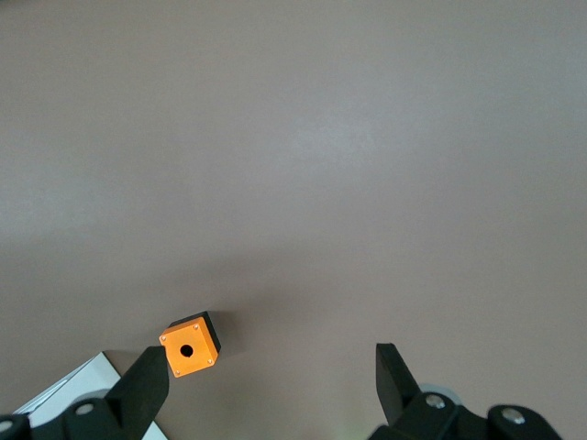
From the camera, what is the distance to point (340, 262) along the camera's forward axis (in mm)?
640

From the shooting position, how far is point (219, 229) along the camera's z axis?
2.076 feet

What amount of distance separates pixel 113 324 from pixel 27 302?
0.159 m

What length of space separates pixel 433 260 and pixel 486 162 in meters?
0.197

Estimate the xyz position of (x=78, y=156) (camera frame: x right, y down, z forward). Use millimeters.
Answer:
(-382, -115, 619)

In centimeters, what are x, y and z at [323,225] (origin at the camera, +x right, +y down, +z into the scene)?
(4.9, 0.6, 63.3)

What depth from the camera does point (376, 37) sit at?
60.1cm

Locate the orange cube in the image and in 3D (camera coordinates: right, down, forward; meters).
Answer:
(190, 346), at (-0.176, 0.208, 0.589)

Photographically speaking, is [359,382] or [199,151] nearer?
[199,151]

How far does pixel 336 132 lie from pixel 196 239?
0.311 meters

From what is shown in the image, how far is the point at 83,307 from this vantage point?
25.37 inches

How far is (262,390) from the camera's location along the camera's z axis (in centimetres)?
66.4

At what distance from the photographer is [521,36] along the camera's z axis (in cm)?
60.2

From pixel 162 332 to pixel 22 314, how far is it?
25.7cm

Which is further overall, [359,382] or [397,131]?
[359,382]

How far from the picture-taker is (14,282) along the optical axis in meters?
0.639

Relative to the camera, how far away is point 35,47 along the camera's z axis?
1.970ft
